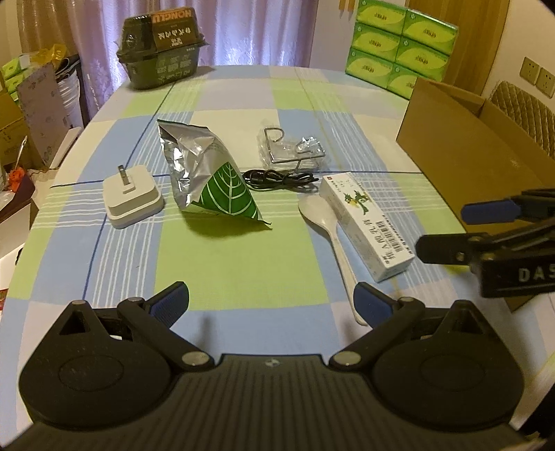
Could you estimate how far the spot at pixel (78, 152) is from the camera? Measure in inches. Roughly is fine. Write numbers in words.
Twelve inches.
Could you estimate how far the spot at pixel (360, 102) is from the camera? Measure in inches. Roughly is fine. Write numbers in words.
Nineteen inches.
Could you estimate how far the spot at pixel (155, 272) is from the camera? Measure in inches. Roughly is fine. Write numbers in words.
Eight inches.
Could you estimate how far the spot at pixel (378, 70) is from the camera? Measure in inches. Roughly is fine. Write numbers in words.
Twenty-two inches.
